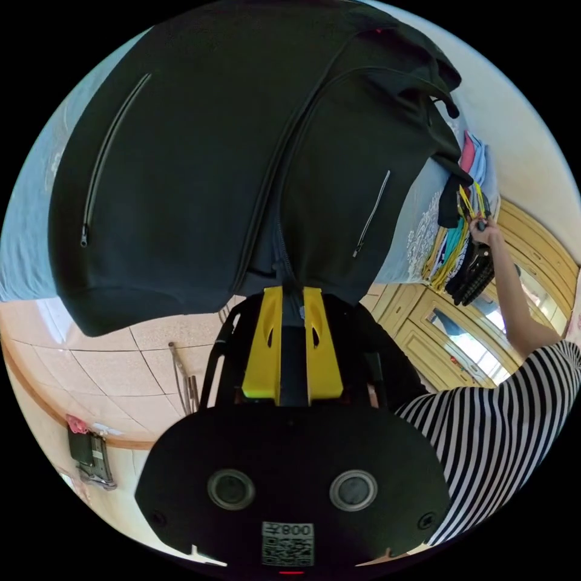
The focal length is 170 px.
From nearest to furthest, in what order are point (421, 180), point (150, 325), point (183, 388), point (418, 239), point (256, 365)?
point (256, 365) → point (421, 180) → point (418, 239) → point (150, 325) → point (183, 388)

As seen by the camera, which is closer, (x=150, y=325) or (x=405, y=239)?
(x=405, y=239)

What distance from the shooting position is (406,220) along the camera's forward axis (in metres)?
0.400

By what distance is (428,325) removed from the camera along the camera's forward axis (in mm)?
1435

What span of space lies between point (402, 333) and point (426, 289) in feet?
1.909

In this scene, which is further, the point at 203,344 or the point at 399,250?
the point at 203,344

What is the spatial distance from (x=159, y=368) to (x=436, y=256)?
5.707 ft

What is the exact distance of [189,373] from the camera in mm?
1045

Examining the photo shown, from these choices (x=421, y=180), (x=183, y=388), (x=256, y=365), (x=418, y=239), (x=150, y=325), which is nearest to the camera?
(x=256, y=365)

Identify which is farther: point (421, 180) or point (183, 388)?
point (183, 388)

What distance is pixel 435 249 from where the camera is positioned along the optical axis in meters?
0.586

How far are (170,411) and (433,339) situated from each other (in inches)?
111.63

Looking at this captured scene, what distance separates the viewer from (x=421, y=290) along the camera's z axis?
1.451m

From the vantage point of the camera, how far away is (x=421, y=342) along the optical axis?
1514mm

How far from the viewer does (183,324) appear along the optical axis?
0.832 metres

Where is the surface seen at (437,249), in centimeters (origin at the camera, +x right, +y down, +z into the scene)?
(65.1, -21.3, 58.0)

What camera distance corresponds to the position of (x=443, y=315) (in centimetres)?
129.7

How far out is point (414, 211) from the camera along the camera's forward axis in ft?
1.303

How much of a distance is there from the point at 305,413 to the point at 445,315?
1955 mm

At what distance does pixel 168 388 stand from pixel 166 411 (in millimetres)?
530

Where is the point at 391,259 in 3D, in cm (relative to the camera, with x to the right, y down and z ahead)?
(29.7, -11.1, 45.8)

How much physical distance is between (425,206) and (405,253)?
0.184 meters

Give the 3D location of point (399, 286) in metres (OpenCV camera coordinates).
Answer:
(1.153, -0.107, 1.627)
